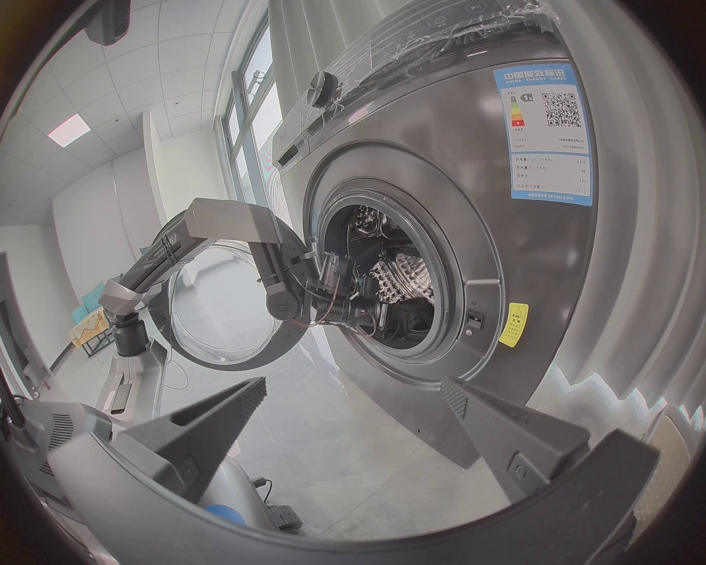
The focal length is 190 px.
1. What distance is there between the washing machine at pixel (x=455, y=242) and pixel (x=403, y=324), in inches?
11 inches
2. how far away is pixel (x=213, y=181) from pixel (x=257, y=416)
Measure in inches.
157 inches
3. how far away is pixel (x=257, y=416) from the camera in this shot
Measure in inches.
22 inches
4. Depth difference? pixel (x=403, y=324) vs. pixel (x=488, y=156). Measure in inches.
13 inches
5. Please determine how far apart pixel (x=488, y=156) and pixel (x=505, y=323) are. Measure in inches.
6 inches
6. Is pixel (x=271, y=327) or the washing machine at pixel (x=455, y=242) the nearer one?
the washing machine at pixel (x=455, y=242)
